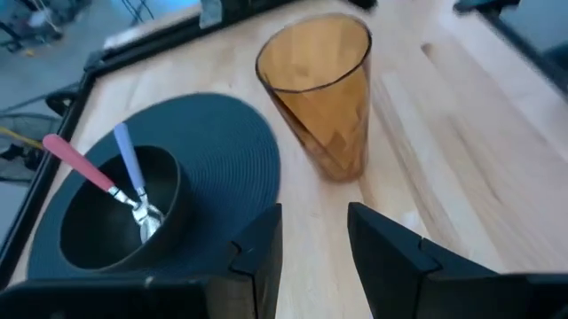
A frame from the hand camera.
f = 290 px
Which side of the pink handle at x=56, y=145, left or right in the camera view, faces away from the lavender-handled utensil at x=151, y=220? Left
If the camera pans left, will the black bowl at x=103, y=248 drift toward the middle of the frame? Yes
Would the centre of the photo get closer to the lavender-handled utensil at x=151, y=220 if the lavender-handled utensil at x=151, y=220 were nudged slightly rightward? Yes
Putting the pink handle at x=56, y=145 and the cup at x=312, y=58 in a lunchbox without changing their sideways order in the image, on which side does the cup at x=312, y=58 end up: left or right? Right
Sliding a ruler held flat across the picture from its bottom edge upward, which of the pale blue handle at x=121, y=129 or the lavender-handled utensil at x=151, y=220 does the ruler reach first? The lavender-handled utensil
